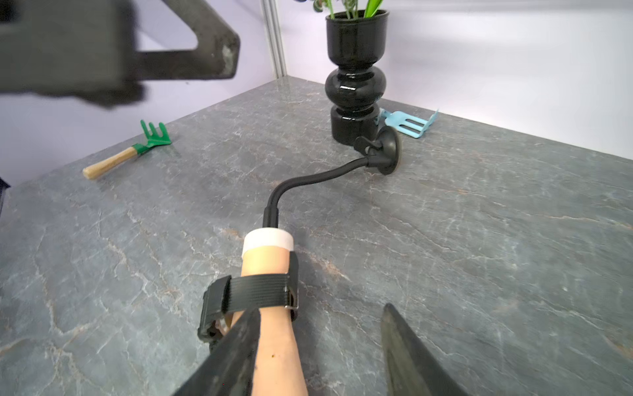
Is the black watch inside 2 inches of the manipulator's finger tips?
No.

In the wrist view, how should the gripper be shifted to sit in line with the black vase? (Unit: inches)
Right 2.2 inches; up 2.9 inches.

